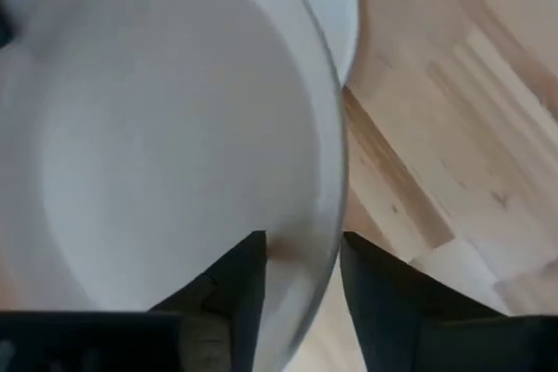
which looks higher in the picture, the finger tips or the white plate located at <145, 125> The white plate located at <145, 125>
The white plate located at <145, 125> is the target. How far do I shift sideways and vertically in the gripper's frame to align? 6.5 cm left, then 3.3 cm up
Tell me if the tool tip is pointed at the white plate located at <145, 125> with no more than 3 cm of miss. No
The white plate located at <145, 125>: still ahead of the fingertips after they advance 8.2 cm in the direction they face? No
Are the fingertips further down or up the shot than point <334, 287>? Up
